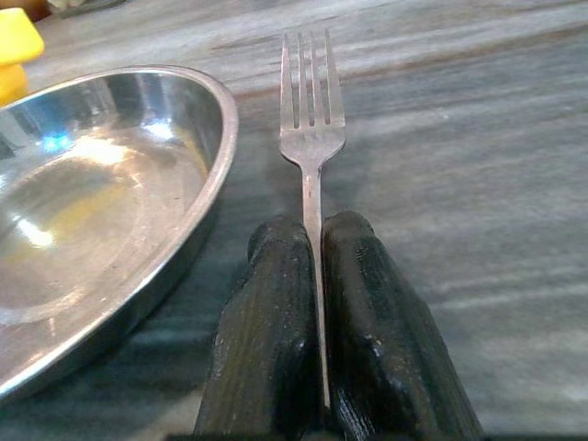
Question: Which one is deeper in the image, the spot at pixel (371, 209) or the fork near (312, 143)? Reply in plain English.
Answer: Of the fork near (312, 143) and the spot at pixel (371, 209), the one farther from the camera is the fork near (312, 143).

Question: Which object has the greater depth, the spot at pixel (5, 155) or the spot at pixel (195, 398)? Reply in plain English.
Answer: When the spot at pixel (5, 155) and the spot at pixel (195, 398) are compared by camera distance, the farther is the spot at pixel (5, 155).

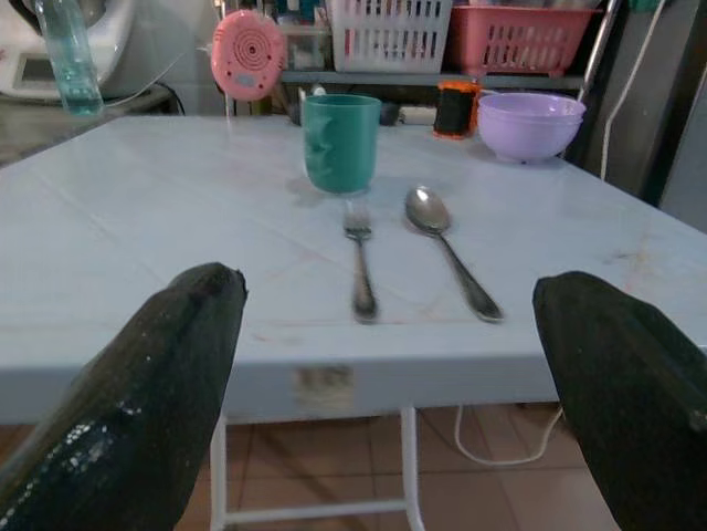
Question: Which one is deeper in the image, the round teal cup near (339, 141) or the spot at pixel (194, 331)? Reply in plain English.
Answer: Of the spot at pixel (194, 331) and the round teal cup near (339, 141), the one farther from the camera is the round teal cup near (339, 141).

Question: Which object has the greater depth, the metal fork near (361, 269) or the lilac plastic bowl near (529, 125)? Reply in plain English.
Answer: When the metal fork near (361, 269) and the lilac plastic bowl near (529, 125) are compared by camera distance, the farther is the lilac plastic bowl.

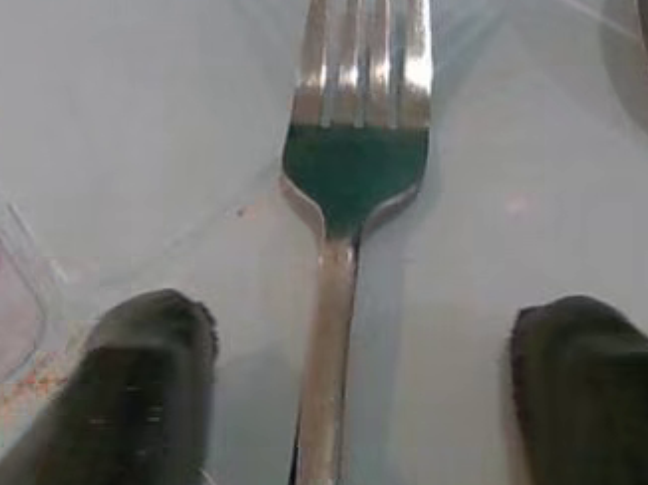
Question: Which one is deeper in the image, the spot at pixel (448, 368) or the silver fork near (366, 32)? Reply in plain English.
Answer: Of the silver fork near (366, 32) and the spot at pixel (448, 368), the one farther from the camera is the silver fork near (366, 32).

